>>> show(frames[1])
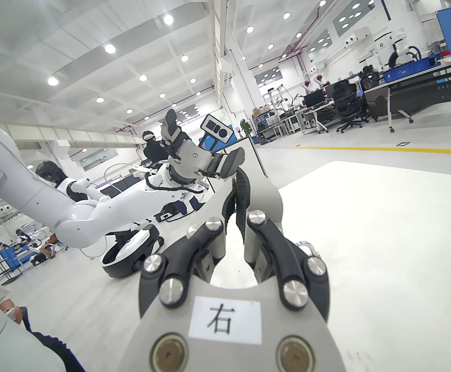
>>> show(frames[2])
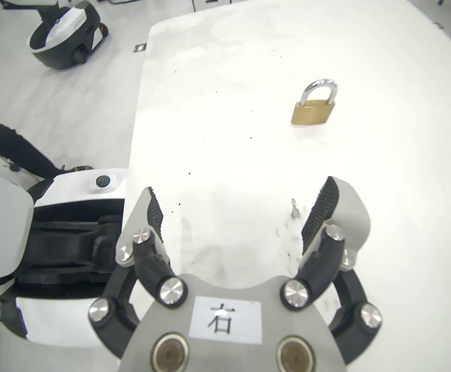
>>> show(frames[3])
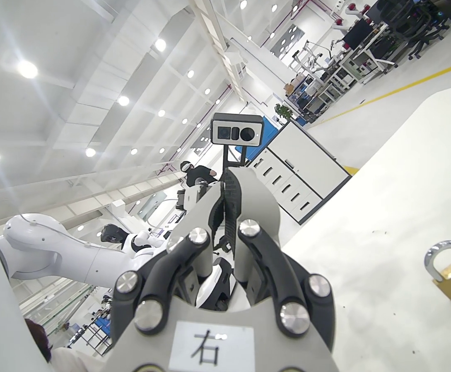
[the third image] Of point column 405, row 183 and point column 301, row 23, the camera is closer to point column 405, row 183.
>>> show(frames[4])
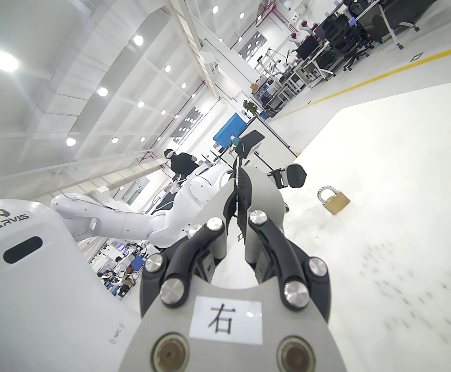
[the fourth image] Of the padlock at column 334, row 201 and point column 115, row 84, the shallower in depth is the padlock at column 334, row 201.
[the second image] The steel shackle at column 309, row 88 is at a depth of 0.6 feet.
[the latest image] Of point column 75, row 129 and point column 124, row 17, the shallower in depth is point column 124, row 17.
